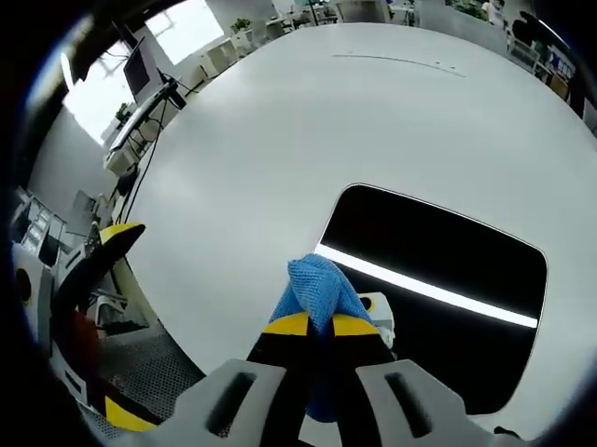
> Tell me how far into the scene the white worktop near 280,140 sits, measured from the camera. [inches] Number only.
8.9
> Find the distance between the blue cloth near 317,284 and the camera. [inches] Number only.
3.6
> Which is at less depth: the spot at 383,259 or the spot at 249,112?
spot at 383,259
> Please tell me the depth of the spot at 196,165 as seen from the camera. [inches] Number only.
10.3
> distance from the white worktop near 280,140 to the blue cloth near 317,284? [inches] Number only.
7.6
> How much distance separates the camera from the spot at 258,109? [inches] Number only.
11.0
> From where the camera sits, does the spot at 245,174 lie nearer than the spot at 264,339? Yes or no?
No
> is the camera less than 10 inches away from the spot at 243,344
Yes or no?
Yes
